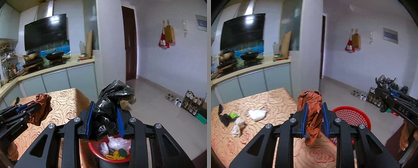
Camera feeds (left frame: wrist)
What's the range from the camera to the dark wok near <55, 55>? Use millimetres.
1029 millimetres.

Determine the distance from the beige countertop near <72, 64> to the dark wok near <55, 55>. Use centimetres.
32.1 centimetres.

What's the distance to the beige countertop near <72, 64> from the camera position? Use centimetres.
103.3 centimetres.

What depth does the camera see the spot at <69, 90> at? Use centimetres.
56.9 centimetres.

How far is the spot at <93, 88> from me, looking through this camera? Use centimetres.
128.1 centimetres.

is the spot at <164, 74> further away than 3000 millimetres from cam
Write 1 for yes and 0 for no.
0

